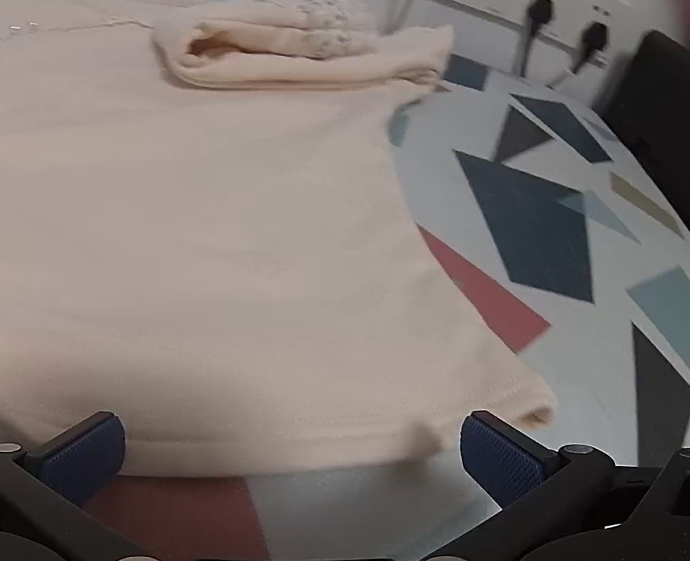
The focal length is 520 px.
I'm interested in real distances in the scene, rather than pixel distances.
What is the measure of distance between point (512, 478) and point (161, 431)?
0.108 m

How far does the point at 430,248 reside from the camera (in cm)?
27.8

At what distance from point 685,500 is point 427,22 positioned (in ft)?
1.993

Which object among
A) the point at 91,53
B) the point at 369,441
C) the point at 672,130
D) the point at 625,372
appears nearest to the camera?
the point at 369,441

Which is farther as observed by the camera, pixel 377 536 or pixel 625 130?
pixel 625 130

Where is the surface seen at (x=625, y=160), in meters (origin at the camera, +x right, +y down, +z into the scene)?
(0.309, -0.130, 0.508)

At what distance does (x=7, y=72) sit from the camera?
0.292m

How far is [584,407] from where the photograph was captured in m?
0.225

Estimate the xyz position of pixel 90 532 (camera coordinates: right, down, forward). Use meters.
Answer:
(-0.034, 0.035, 0.061)

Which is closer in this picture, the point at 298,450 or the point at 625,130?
the point at 298,450

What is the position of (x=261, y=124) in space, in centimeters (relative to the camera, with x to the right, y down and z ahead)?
(-5.0, -9.5, 30.9)

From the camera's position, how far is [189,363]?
0.177 meters

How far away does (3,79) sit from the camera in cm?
28.5

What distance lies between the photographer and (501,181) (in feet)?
1.192

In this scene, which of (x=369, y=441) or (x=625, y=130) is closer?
(x=369, y=441)

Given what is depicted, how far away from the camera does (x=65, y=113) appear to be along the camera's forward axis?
0.889 ft

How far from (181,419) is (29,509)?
100 mm

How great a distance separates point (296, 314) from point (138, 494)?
0.094 meters

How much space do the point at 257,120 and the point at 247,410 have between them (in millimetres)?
203

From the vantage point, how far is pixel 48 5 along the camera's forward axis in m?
0.381

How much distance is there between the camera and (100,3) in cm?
41.3

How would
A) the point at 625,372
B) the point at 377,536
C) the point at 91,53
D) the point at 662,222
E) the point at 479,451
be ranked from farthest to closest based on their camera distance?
the point at 662,222, the point at 91,53, the point at 625,372, the point at 377,536, the point at 479,451

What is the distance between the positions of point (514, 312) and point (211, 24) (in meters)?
0.263
